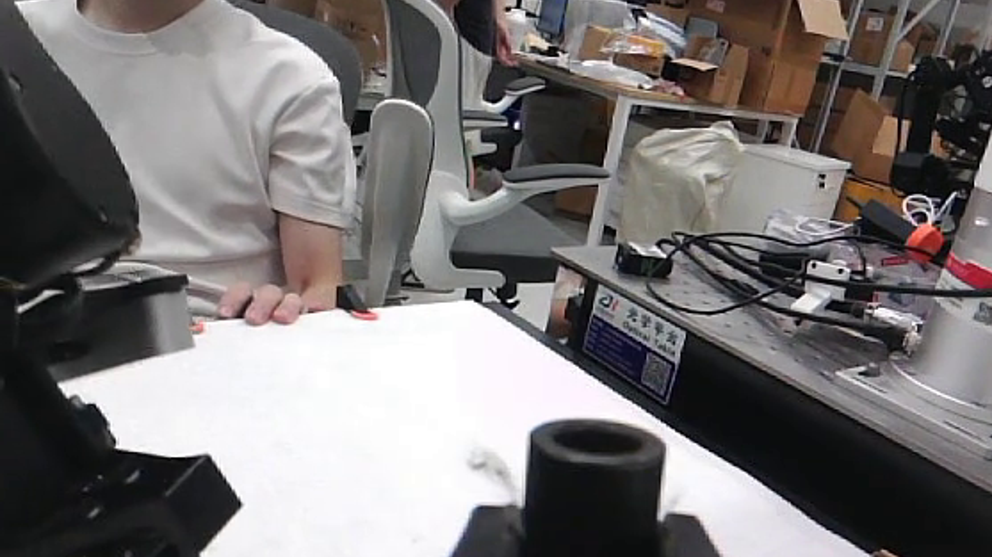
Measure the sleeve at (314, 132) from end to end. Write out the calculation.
Physical span ≈ 13.9 cm
Edge pixels: (308, 219), (318, 82)
Span in pixels = √((318 − 308)² + (219 − 82)²) = 137 px
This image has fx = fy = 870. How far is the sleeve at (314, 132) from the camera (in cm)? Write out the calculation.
Depth = focal length × physical span ÷ span in pixels = 870 × 13.9 ÷ 137 = 88.3 cm
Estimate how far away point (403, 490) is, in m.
0.503
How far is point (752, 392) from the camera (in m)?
0.663
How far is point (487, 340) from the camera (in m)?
0.736
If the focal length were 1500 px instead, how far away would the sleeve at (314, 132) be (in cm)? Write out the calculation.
Depth = focal length × physical span ÷ span in pixels = 1500 × 13.9 ÷ 137 = 152.2 cm
